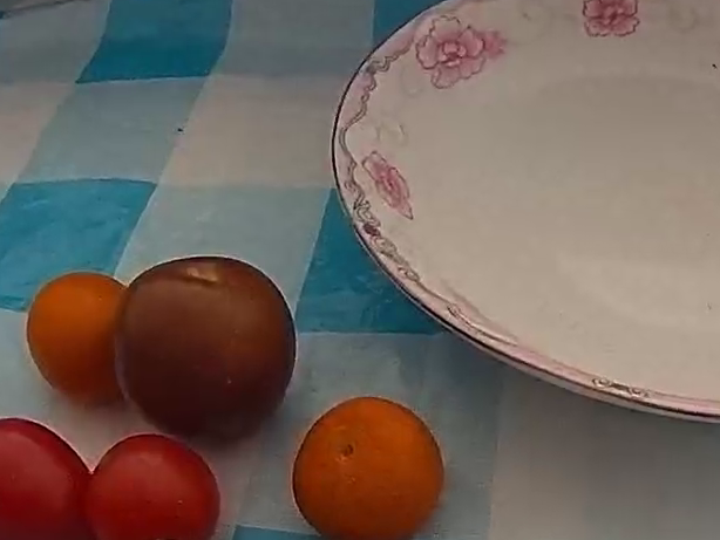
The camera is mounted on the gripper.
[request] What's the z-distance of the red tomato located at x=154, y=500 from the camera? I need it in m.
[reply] 0.172 metres, roughly.
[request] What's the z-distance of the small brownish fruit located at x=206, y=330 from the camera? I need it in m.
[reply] 0.183 metres, roughly.
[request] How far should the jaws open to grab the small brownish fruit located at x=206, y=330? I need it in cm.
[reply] Something like 4.0 centimetres.
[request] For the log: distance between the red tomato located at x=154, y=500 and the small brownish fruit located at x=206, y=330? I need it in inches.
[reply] Looks like 1.5 inches.
